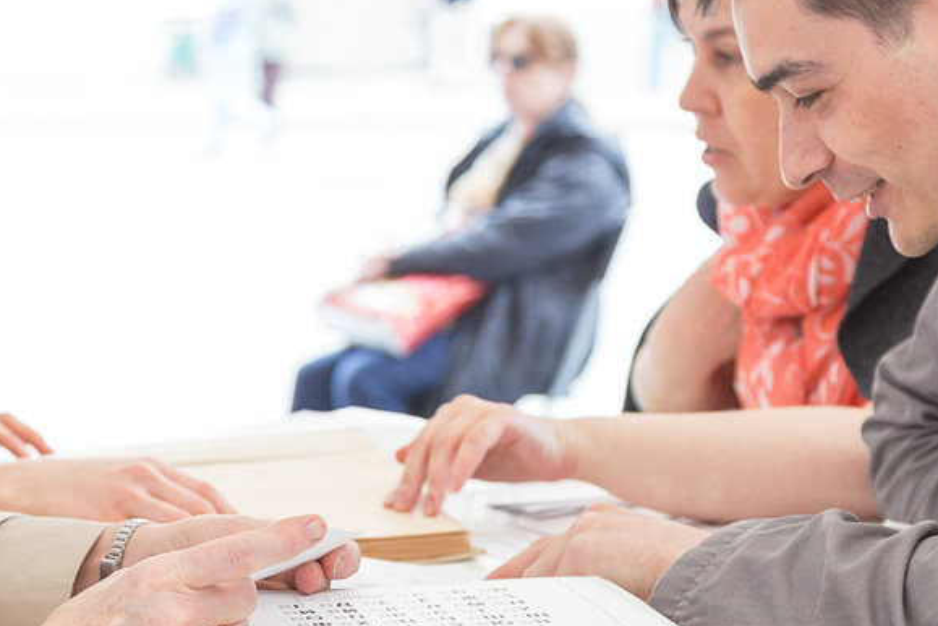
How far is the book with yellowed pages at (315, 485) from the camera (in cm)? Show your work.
Edges: (162, 448), (472, 556)
True size ≈ 37.5 cm
Apparent size = √((472 - 162)² + (556 - 448)²) = 328 px
Focal length ≈ 1580 px
Depth = focal length × true size / apparent size = 1580 × 37.5 / 328 = 180.6 cm
